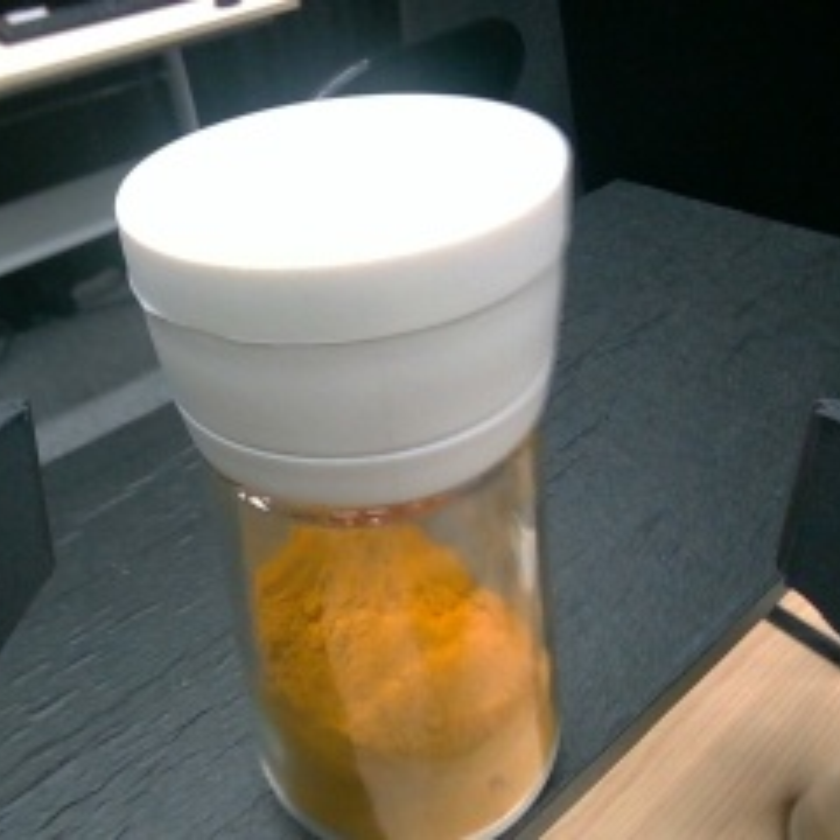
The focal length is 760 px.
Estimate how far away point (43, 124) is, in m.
1.727
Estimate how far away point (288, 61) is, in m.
1.957
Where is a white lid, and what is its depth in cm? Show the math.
Position in the image: (330, 201)
Edges: (128, 247), (569, 191)
Size in the image = sqrt((569 - 128)^2 + (247 - 191)^2) = 445 px
Actual size ≈ 5.8 cm
Distance = focal length * actual size / size in the image = 760 * 5.8 / 445 = 9.9 cm
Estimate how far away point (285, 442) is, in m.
0.105
